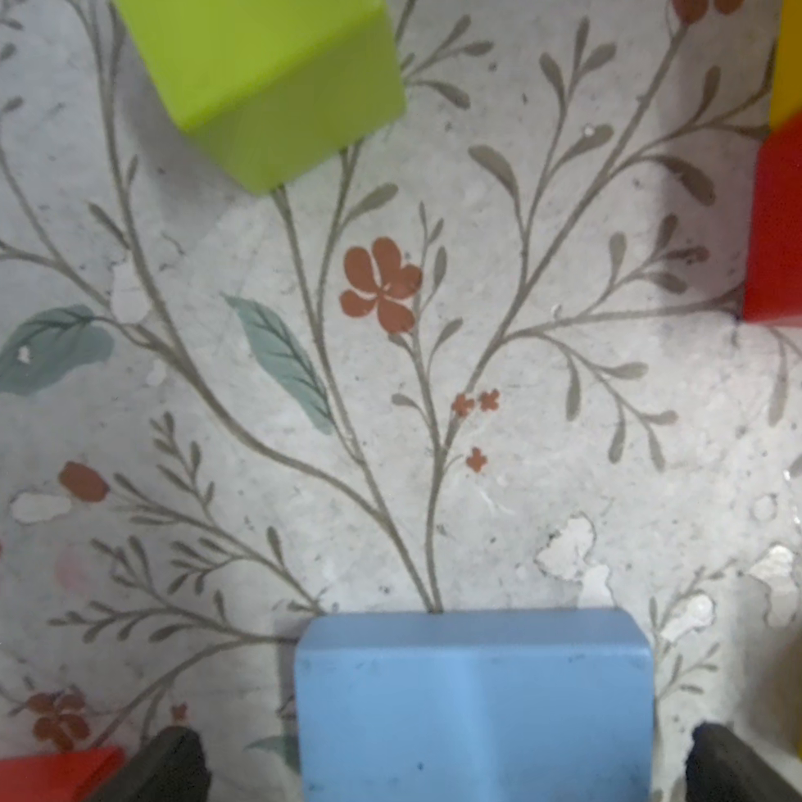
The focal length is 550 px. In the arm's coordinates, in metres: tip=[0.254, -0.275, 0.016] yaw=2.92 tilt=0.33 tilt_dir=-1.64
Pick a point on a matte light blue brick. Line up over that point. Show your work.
Matte light blue brick: at (476, 713)
Where the gripper would land: (460, 747)
Offset right in the image ~ 0.003 m
Offset up in the image ~ 0.006 m
Image right, in the arm's axes = (cos(yaw), sin(yaw)) = (cos(2.92), sin(2.92)) = (-0.976, 0.220)
Image up, in the arm's axes = (-sin(yaw), cos(yaw)) = (-0.220, -0.976)
Move = offset right * image right + offset up * image up = 0.003 * (-0.976, 0.220) + 0.006 * (-0.220, -0.976) = (-0.004, -0.005) m
Target = tip + move = (0.254, -0.275) + (-0.004, -0.005) = (0.250, -0.280) m
Length of the move = sqrt((-0.004)**2 + (-0.005)**2) = 0.006 m
Lined up to begin with (within 0.02 m)? 0.006 < 0.02, so yes
